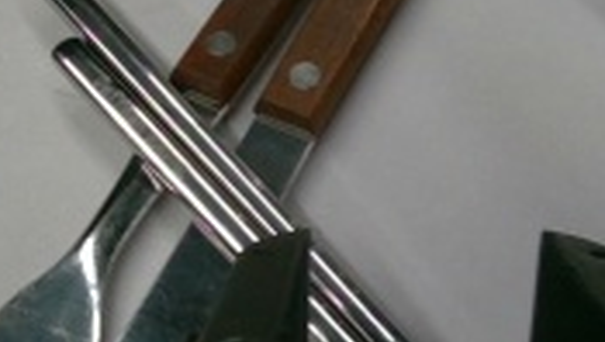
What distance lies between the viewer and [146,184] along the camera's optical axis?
0.479 feet

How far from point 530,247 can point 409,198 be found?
24 millimetres

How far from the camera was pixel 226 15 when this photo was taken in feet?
0.506

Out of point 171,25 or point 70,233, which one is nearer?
point 70,233

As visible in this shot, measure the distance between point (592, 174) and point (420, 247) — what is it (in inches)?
1.43

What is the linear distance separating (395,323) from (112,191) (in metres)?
0.059

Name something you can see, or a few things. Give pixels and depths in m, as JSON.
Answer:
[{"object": "wooden-handled fork", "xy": [53, 323], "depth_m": 0.135}, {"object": "chopsticks", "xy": [188, 177], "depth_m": 0.141}]

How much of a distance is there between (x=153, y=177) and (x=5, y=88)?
1.66 inches

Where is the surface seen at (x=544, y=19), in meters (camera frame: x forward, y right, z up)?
(0.158, 0.051, 0.032)

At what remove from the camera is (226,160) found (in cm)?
14.1

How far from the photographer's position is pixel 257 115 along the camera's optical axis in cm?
14.5

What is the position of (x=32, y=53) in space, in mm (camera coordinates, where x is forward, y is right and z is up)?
(166, -57, 25)

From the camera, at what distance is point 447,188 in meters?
0.142

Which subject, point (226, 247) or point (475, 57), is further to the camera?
point (475, 57)

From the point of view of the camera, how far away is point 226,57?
0.149 m

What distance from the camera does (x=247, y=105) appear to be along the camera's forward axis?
15.2 centimetres

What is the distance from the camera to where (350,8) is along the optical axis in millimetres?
151
